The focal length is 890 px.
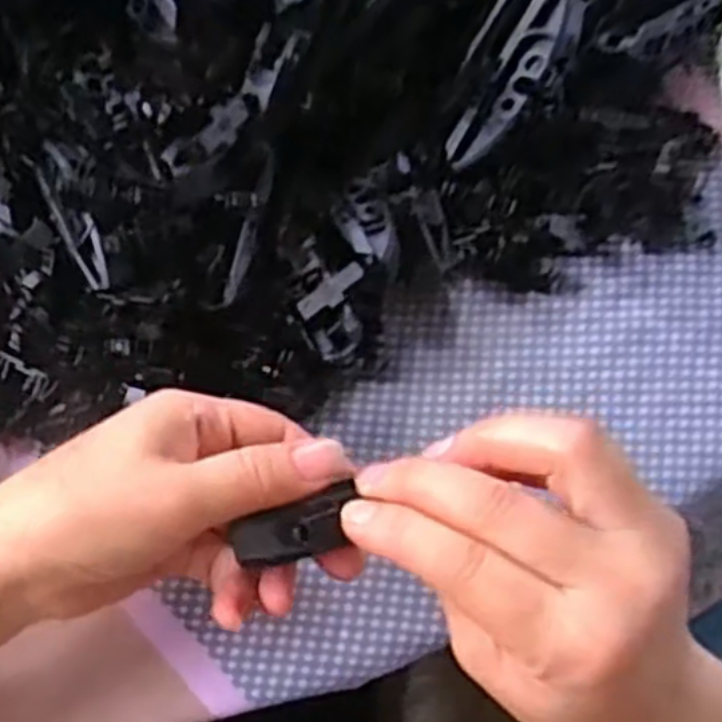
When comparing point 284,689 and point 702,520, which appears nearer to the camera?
point 284,689

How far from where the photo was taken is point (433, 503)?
257 millimetres

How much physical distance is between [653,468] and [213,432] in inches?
7.11

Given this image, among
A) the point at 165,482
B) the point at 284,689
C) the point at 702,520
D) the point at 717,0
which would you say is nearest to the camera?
the point at 165,482

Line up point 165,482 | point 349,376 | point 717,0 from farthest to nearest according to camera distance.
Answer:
point 717,0
point 349,376
point 165,482

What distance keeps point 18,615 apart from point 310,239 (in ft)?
0.582

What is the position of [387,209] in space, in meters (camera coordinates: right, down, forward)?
(0.007, -0.054, 0.356)

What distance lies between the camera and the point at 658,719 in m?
0.272

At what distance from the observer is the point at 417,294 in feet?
1.253

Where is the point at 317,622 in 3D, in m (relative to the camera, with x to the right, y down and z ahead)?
(-0.016, 0.098, 0.323)

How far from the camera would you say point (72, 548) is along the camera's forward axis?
243mm

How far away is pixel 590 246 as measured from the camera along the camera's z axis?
39.7 cm

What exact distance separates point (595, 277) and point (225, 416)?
0.589ft

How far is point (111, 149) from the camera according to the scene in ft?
1.098

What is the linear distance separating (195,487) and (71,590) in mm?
52

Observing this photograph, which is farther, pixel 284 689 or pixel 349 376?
pixel 349 376

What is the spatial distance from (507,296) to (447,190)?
49mm

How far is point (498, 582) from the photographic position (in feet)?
0.798

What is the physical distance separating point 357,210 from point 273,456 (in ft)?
0.411

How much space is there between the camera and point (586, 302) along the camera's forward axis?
1.289 feet

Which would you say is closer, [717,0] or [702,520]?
[717,0]

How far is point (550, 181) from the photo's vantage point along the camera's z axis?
0.394m

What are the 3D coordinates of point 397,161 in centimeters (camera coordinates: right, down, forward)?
(1.1, -7.5, 37.7)
